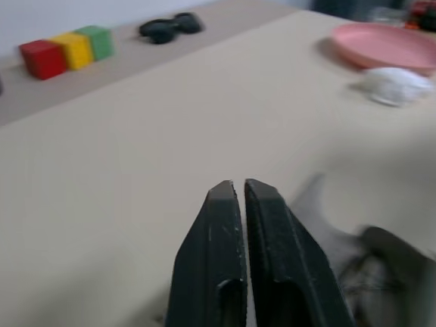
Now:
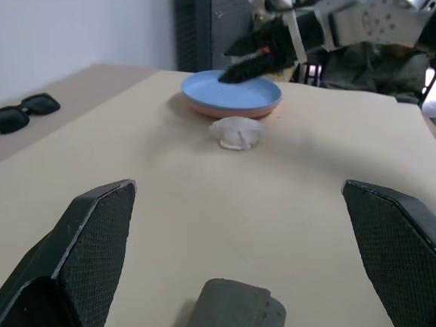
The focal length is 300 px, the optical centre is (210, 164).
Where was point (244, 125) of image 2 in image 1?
[405, 79]
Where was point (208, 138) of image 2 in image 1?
[357, 86]
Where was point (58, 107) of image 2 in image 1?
[204, 29]
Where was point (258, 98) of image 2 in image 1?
[418, 58]
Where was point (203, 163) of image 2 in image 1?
[353, 110]
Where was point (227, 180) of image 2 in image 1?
[379, 132]
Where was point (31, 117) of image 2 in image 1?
[180, 33]
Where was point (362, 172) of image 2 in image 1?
out of view
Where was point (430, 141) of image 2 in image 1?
out of view
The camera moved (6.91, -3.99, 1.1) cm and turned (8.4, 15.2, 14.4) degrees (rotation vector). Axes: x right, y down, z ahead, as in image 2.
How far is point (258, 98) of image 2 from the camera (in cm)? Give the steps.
Same point in image 1: (418, 58)
Lens distortion: too large to triangulate
Depth by eye ≈ 58.7 cm
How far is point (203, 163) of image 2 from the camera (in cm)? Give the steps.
Same point in image 1: (353, 110)
Lens distortion: small
Corrected for the turn = (353, 110) rotated by (-8.4, -15.2, -14.4) degrees = (253, 136)
Shift in x = 253 − 203 = 50 px
Pixels from centre = 253 − 210 = 43 px
Depth = (focal length × move right − pixels from centre × move ahead) ÷ shift = (300 × 6.91 − 43 × 1.1) ÷ 50 = (2073 − 47.3) ÷ 50 = 2025.7 ÷ 50 = 40.5 cm
